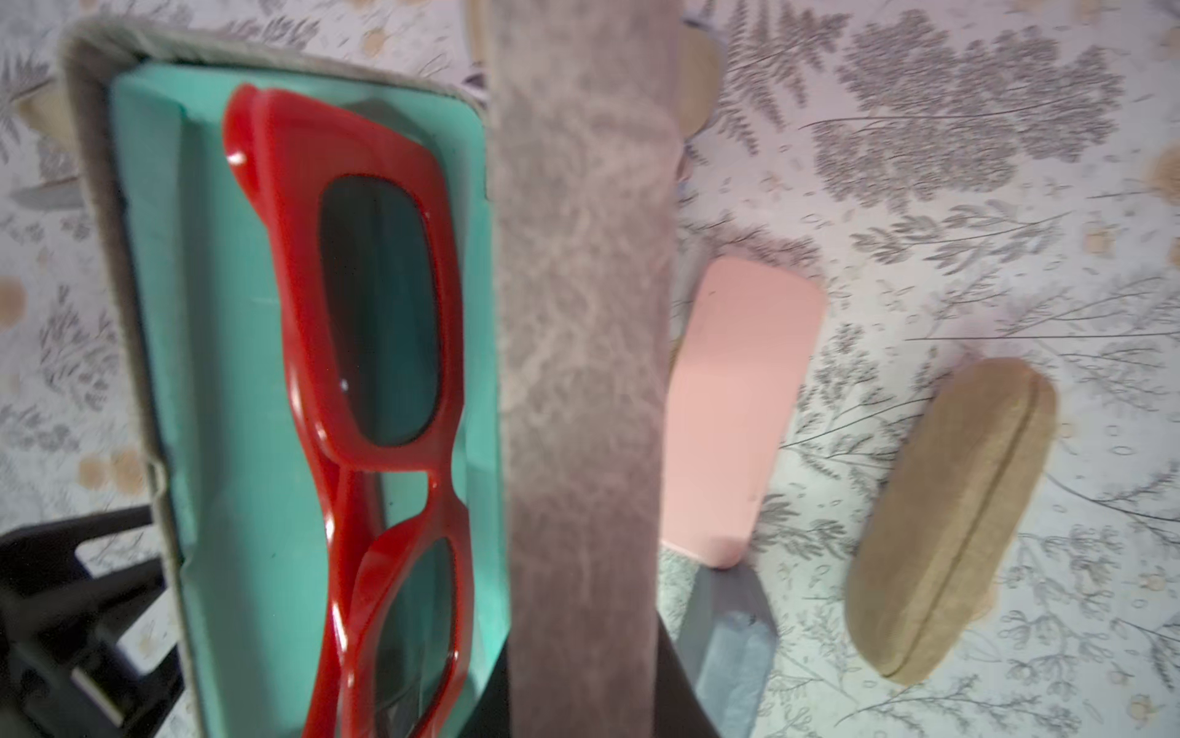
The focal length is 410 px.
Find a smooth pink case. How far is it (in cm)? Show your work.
Pixel: (739, 370)
Edges: (681, 552), (772, 267)
Apparent size = √((772 - 681)² + (552 - 267)²) = 299 px
Actual size ≈ 16.8 cm
Distance from the camera = focal length × actual size / apparent size = 410 × 16.8 / 299 = 23.0 cm
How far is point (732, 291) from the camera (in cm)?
24.1
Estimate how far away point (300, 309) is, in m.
0.077
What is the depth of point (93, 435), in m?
0.296
